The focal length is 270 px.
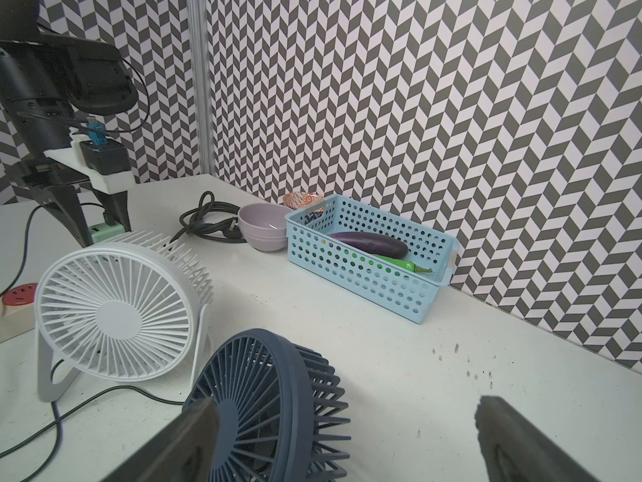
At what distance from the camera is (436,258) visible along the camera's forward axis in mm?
537

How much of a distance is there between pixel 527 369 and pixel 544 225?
0.729 feet

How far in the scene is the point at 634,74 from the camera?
350mm

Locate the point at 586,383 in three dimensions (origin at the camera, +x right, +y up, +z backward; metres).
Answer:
(0.392, -0.197, -0.383)

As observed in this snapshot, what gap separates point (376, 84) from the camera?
1.736 ft

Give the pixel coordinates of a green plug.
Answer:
[106,231]

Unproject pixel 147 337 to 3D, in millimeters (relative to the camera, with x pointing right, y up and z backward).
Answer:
(-164, -86, -256)

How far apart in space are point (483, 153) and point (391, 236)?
213 mm

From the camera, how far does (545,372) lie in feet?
1.265

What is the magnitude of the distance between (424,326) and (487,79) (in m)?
0.384

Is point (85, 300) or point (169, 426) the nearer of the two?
point (169, 426)

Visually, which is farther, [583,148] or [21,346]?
[583,148]

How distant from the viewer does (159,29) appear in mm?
686

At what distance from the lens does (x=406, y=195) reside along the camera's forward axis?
556mm

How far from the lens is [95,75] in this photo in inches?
12.27

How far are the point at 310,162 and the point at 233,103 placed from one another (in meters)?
0.302

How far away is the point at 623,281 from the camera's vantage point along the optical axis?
1.334 ft

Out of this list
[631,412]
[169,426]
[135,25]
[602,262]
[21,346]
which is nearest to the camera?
[169,426]
